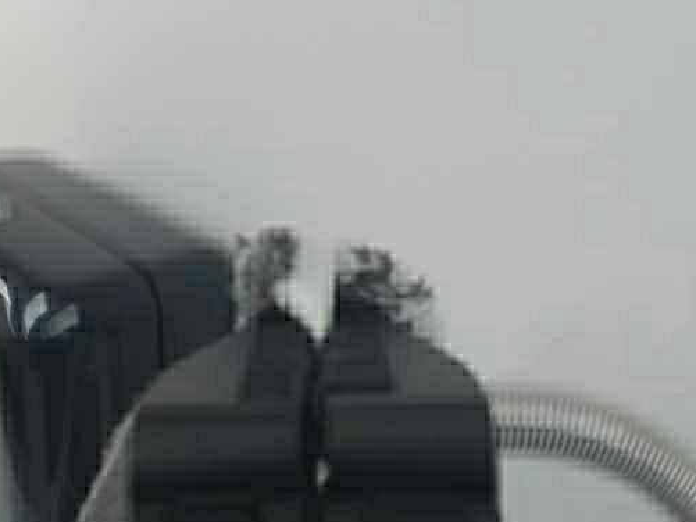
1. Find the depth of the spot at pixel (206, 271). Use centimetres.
about 55.3 cm
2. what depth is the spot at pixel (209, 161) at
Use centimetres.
about 59.9 cm
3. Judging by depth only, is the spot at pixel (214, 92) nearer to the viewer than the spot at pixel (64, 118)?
yes
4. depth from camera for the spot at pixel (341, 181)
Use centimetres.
about 51.2 cm
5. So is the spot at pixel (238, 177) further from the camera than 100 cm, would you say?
no
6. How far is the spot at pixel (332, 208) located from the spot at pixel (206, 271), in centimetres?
about 9.2 cm
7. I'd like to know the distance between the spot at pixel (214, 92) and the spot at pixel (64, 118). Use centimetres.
about 20.8 cm
